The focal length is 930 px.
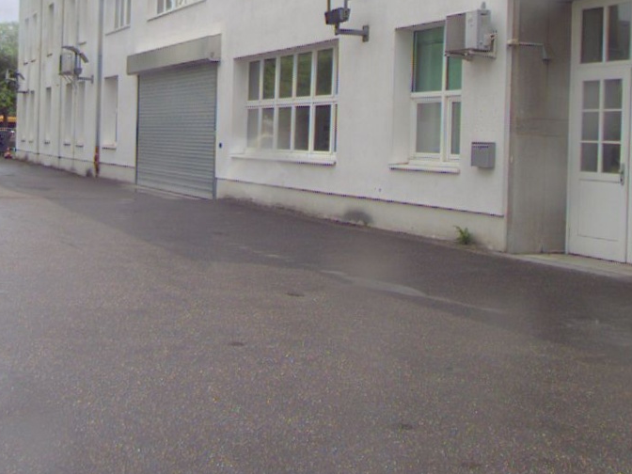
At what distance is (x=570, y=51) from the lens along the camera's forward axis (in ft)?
42.4

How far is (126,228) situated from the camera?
13.4 metres

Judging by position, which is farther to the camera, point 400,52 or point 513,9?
point 400,52

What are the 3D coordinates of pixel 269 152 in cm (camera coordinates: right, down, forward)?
(-97, -163, 1899)

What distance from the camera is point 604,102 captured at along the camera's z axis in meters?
12.4

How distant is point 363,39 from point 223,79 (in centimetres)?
608

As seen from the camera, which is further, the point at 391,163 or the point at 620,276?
the point at 391,163

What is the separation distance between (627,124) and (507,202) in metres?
1.74

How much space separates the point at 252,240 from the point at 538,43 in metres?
4.51

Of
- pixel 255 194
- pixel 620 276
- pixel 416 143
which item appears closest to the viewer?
pixel 620 276

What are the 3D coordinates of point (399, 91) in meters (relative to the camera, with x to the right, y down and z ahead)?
(1.30, -2.25, 15.24)

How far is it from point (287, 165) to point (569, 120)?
21.6 feet

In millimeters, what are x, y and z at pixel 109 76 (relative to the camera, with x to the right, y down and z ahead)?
(-7003, -5228, 30724)

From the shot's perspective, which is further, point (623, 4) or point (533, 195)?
point (533, 195)

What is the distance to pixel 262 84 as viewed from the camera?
72.6 feet

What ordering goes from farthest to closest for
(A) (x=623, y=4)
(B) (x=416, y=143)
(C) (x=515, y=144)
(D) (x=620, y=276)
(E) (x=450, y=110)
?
(B) (x=416, y=143) → (E) (x=450, y=110) → (C) (x=515, y=144) → (A) (x=623, y=4) → (D) (x=620, y=276)

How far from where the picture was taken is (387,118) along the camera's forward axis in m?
15.2

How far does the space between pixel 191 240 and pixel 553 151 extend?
16.2ft

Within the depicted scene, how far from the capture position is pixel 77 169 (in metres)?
31.5

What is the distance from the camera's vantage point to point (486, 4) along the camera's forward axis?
42.4 ft

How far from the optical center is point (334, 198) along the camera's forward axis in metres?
16.7

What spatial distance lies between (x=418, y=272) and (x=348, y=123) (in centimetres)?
605

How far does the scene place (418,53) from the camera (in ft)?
50.7
